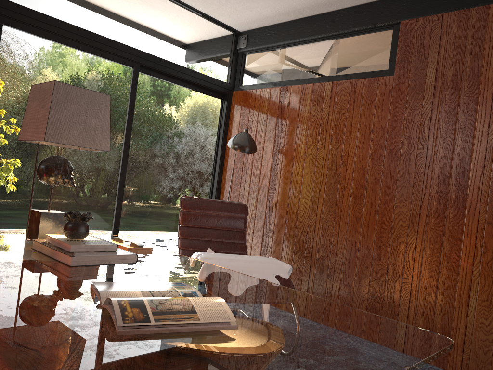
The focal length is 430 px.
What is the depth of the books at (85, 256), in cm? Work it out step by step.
Edges: (32, 248), (137, 260)
True size: about 44.0 cm
Size in the image = sqrt((137 - 32)^2 + (260 - 248)^2) = 106 px
Distance = focal length * true size / size in the image = 430 * 44.0 / 106 = 178.5 cm
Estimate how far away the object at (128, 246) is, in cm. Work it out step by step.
Edges: (110, 240), (152, 252)
True size: about 20.7 cm
Size in the image = sqrt((152 - 110)^2 + (252 - 240)^2) = 44 px
Distance = focal length * true size / size in the image = 430 * 20.7 / 44 = 202.3 cm
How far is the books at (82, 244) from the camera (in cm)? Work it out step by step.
Edges: (47, 242), (116, 244)
True size: about 28.4 cm
Size in the image = sqrt((116 - 47)^2 + (244 - 242)^2) = 69 px
Distance = focal length * true size / size in the image = 430 * 28.4 / 69 = 177.0 cm
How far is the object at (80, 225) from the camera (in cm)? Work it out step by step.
Edges: (64, 217), (92, 217)
True size: about 11.7 cm
Size in the image = 92 - 64 = 28 px
Distance = focal length * true size / size in the image = 430 * 11.7 / 28 = 179.7 cm
